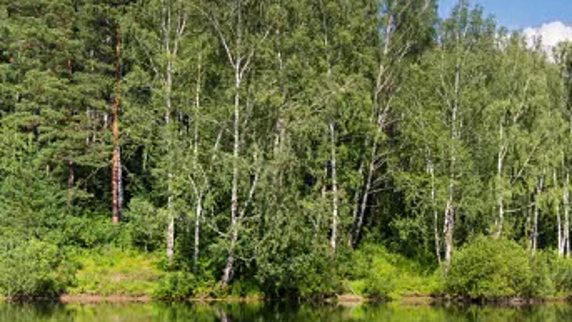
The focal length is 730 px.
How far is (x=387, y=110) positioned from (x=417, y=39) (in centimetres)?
524

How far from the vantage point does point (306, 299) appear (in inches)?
1556

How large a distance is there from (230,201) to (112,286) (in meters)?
7.30

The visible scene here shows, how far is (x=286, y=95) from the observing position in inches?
1583

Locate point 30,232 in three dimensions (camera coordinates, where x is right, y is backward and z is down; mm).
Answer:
(-12500, -37952, 3540)

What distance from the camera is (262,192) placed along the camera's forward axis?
37.5 metres

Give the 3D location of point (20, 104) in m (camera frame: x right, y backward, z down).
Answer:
(-15.07, -43.99, -3.28)

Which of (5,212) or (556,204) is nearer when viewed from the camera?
(5,212)

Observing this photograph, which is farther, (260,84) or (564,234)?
(564,234)

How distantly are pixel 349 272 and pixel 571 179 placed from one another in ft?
64.3

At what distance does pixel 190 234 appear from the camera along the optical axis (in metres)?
39.7

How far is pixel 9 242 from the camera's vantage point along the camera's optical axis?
36707mm

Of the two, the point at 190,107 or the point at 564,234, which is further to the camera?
the point at 564,234

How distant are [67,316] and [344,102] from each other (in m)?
19.3

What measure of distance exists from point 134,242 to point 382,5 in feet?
69.4

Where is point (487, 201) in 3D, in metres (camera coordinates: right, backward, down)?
(12.39, -43.59, 2.47)

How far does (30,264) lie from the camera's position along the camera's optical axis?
36093mm

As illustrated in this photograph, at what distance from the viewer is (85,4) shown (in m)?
43.6

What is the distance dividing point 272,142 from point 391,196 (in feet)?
39.4

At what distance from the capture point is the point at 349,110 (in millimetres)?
42680

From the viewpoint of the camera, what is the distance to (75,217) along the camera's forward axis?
4191 cm
